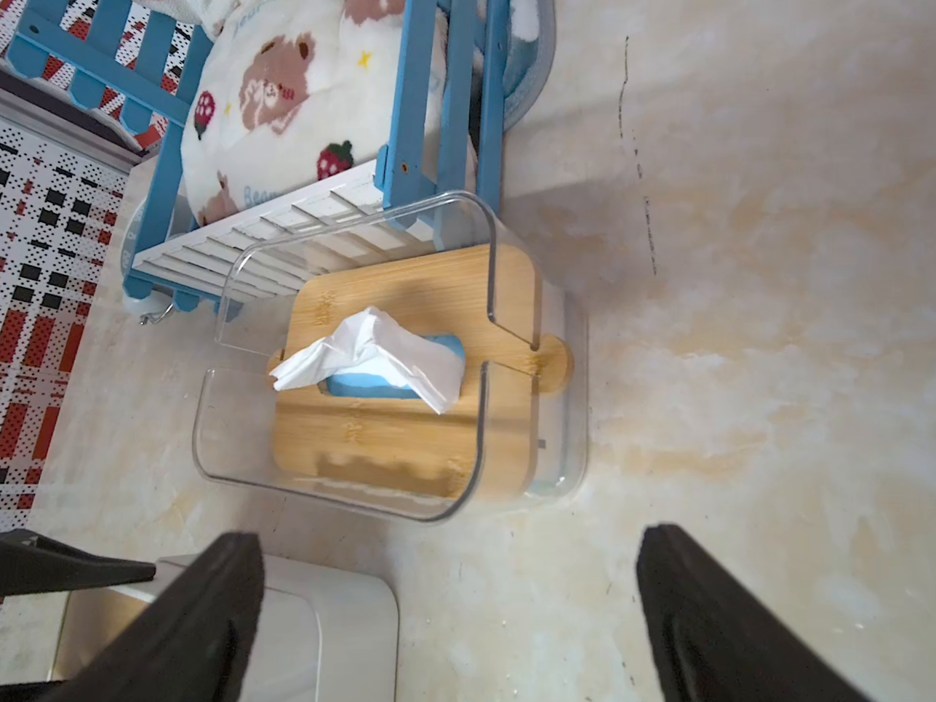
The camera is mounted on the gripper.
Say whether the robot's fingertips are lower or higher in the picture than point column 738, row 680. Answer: higher
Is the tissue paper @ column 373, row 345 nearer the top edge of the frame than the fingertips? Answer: yes
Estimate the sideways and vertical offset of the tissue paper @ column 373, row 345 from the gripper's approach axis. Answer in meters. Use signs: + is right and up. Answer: [-0.032, -0.030]
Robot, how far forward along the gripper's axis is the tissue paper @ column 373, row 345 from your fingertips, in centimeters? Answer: 12.1
